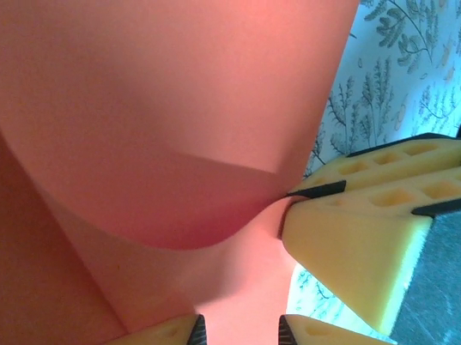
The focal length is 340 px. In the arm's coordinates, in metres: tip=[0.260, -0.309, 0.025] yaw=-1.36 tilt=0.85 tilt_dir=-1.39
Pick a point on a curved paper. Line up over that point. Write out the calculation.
Curved paper: at (156, 130)
Spot straight below the gripper: (212, 309)
Error right in the image ≈ -0.012 m
Error up in the image ≈ 0.057 m
Image right, in the arm's axes = (cos(yaw), sin(yaw)) = (cos(-1.36), sin(-1.36)) = (0.209, -0.978)
Image up, in the arm's axes = (-sin(yaw), cos(yaw)) = (0.978, 0.209)
Move = error right * image right + error up * image up = -0.012 * (0.209, -0.978) + 0.057 * (0.978, 0.209) = (0.053, 0.024) m
Goal = tip + move = (0.260, -0.309) + (0.053, 0.024) = (0.313, -0.285) m
Length of the move = sqrt(0.053^2 + 0.024^2) = 0.058 m
Lined up before moving (within 0.02 m)? 0.058 >= 0.02, so no
